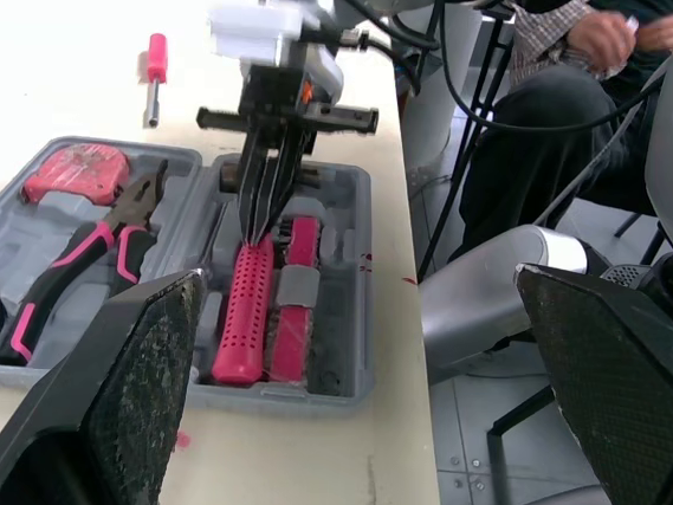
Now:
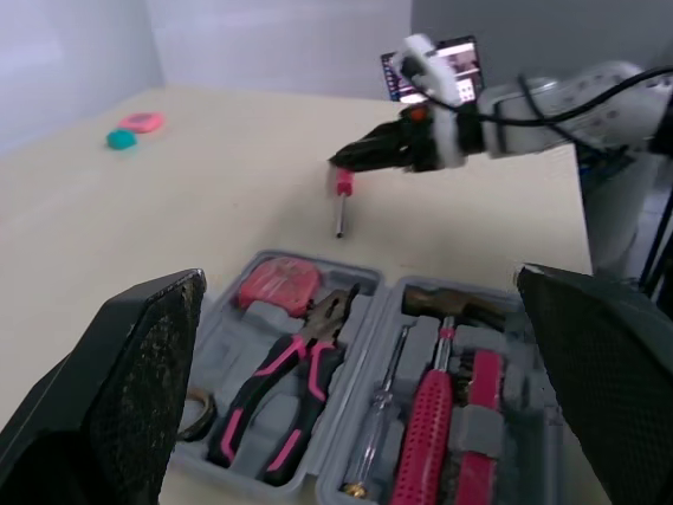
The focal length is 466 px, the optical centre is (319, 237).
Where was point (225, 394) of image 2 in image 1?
[14, 292]
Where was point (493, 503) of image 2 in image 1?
[309, 346]
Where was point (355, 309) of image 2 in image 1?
[168, 191]
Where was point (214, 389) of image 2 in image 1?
[0, 289]
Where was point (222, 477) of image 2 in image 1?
[17, 375]
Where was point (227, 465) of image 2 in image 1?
[24, 363]
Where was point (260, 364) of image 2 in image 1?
[58, 256]
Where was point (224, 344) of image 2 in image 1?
[12, 242]
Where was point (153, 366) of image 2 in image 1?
on the gripper
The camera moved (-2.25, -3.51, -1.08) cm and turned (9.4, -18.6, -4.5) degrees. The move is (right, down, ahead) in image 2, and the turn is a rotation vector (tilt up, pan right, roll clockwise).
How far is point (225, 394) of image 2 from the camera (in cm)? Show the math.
Same point in image 1: (14, 292)
Lens distortion: small
Without the rotation = (14, 292) rotated by (-9.4, 18.6, 4.5) degrees = (187, 343)
Shift in y = 343 − 394 = -51 px
Pixels from centre = 343 − 237 = 106 px
Depth = (focal length × move down − pixels from centre × move ahead) / shift = (466 × (-3.51) − 106 × (-1.08)) / (-51) = (-1635.66 − (-114.48)) / (-51) = -1521.18 / (-51) = 29.8 cm
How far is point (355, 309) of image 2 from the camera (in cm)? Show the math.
Same point in image 1: (168, 191)
Lens distortion: small
Without the rotation = (168, 191) rotated by (-9.4, 18.6, 4.5) degrees = (326, 263)
Shift in y = 263 − 309 = -46 px
Pixels from centre = 263 − 237 = 26 px
Depth = (focal length × move down − pixels from centre × move ahead) / shift = (466 × (-3.51) − 26 × (-1.08)) / (-46) = (-1635.66 − (-28.08)) / (-46) = -1607.58 / (-46) = 34.9 cm
